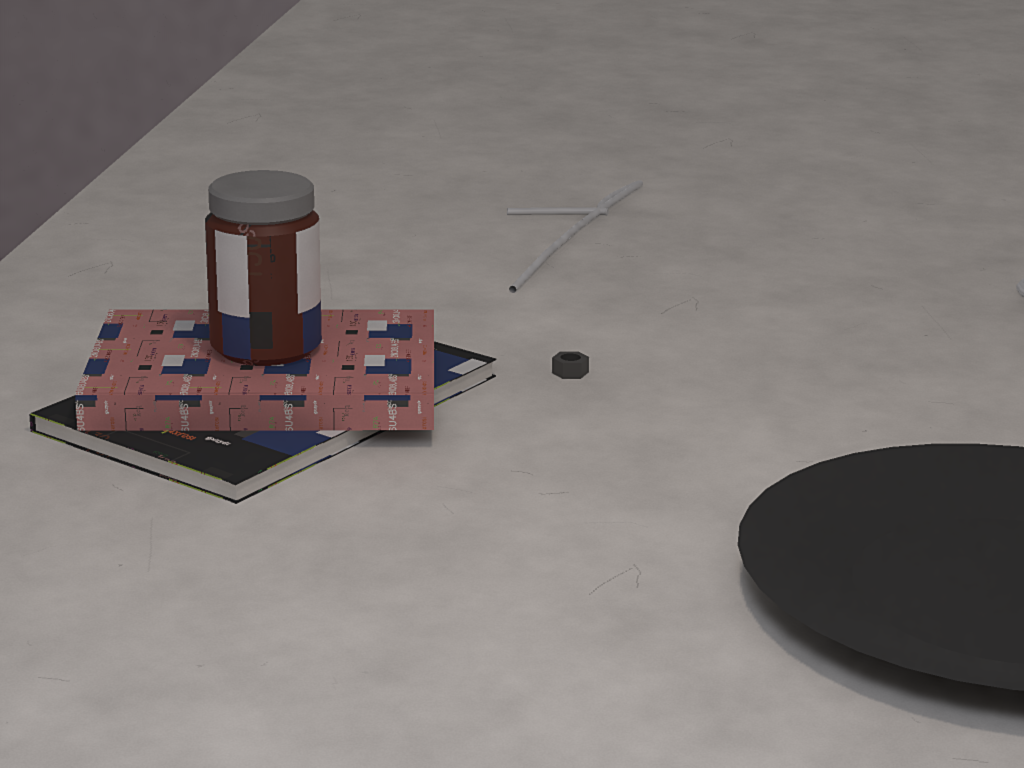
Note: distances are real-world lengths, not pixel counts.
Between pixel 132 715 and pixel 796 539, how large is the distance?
1.103ft

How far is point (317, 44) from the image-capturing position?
2.086 m

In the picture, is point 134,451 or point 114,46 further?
point 114,46

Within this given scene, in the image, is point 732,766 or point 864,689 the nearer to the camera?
point 732,766

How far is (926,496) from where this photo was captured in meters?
1.127

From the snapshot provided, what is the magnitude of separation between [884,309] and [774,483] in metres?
0.292

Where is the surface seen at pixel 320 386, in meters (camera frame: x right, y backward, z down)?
(-0.104, -1.192, 0.001)

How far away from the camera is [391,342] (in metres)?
1.256

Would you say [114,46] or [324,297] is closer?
[324,297]

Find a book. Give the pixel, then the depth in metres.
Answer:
(223,393), 1.182 metres

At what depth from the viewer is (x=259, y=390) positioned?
3.890ft

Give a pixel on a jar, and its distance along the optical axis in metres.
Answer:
(263, 267), 1.191 metres

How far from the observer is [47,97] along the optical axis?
12.028 feet

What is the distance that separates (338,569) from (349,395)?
148mm

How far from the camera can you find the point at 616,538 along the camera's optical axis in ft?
3.602

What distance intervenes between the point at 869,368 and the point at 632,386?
0.486ft

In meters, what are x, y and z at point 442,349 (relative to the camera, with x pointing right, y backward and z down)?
(-0.041, -1.307, -0.021)

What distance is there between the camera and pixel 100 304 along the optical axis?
140.7 cm

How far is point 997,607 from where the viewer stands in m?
1.025
